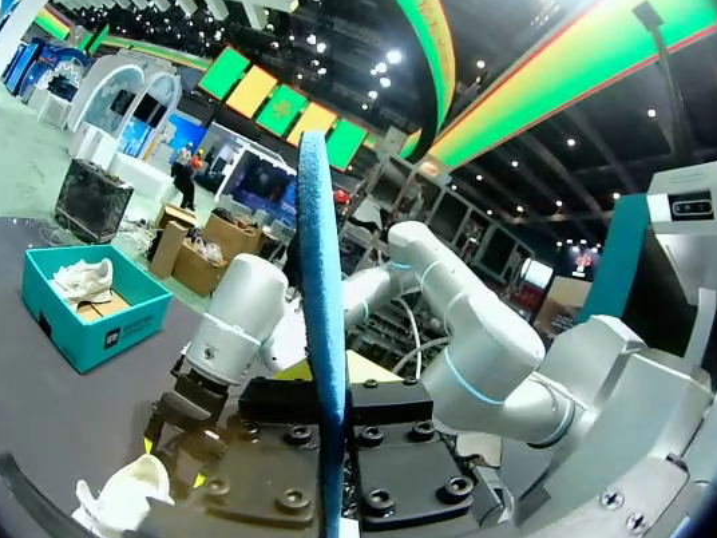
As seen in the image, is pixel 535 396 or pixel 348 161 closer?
pixel 535 396

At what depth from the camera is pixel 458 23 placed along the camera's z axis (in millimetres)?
3091

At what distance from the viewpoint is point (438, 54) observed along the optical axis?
3.480 m

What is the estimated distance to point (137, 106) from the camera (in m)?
3.507

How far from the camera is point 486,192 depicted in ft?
22.532

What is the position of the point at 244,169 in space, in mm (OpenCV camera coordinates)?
(-2760, -2380, 6150)

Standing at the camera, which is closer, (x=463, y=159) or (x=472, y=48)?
(x=472, y=48)

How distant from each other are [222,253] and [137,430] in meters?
2.834

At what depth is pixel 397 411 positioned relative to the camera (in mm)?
75

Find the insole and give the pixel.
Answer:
(321, 331)

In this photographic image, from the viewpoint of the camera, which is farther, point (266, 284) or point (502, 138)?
point (502, 138)

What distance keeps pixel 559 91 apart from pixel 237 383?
15.867 ft

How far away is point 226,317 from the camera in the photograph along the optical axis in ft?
1.161

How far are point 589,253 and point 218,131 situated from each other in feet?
33.242

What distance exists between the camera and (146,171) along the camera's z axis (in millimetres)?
3800

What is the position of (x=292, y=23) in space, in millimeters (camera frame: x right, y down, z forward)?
(-1453, -5491, 4459)

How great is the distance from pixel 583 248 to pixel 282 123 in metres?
8.683

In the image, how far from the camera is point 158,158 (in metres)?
4.852
